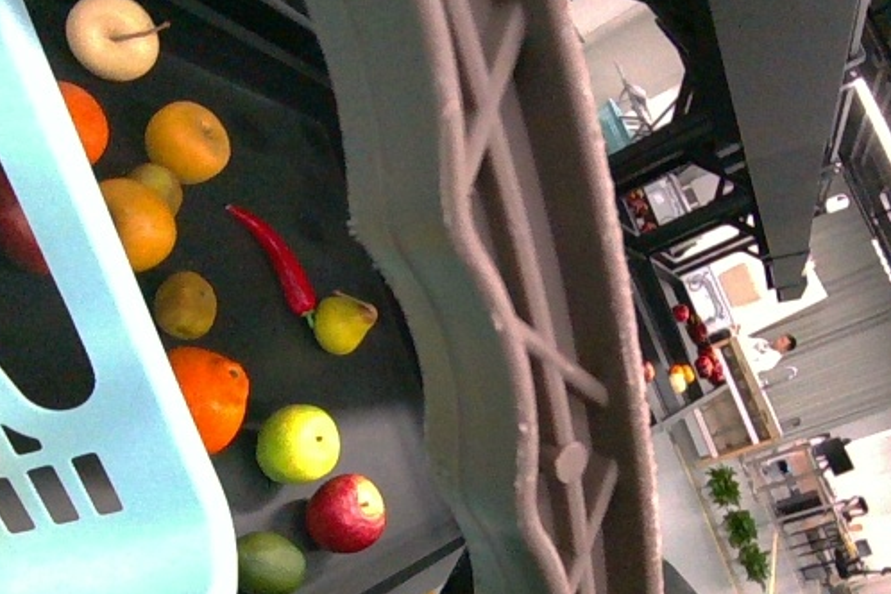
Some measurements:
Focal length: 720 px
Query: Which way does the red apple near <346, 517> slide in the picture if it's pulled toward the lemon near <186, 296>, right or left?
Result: left
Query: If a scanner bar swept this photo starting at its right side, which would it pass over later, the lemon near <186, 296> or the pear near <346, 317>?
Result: the lemon
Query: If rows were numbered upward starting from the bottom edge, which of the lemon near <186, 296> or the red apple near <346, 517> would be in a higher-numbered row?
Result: the lemon
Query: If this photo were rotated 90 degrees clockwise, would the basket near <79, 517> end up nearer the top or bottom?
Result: top
